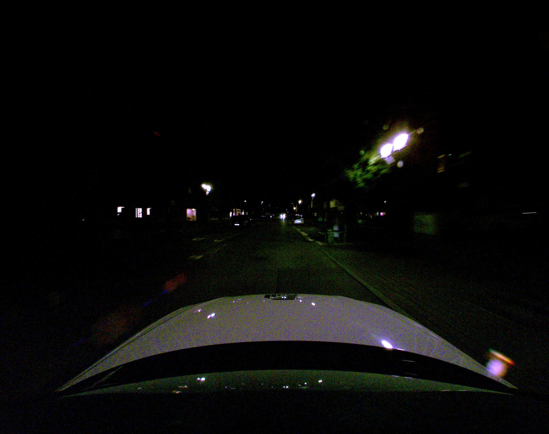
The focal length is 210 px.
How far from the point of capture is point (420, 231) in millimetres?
10075

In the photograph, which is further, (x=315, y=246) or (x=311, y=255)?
(x=315, y=246)

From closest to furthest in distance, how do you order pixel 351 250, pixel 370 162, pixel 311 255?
pixel 311 255
pixel 351 250
pixel 370 162

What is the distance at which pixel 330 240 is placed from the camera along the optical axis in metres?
11.6

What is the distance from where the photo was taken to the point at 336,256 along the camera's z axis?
25.1 ft

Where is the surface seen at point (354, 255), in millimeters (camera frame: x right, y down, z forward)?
(2776, 1446, 7498)

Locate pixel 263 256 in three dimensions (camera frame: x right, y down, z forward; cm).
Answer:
(-58, 157, 794)

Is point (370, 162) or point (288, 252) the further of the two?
point (370, 162)

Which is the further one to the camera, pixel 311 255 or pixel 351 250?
pixel 351 250

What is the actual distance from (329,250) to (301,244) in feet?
8.44

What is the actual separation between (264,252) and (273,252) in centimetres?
37

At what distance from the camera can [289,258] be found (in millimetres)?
7579

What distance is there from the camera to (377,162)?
1150 cm

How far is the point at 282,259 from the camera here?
7.36 meters

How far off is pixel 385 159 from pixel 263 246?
23.0 feet

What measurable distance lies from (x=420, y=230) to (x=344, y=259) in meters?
5.58

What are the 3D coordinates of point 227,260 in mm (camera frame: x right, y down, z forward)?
(-1821, 1558, 7300)

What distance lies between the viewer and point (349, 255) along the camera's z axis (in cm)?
759

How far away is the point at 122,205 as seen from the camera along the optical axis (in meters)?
21.7

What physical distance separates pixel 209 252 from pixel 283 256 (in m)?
3.54

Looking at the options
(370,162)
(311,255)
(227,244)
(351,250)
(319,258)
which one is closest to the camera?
(319,258)

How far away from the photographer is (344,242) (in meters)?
10.7

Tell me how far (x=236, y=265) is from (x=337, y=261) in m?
3.33
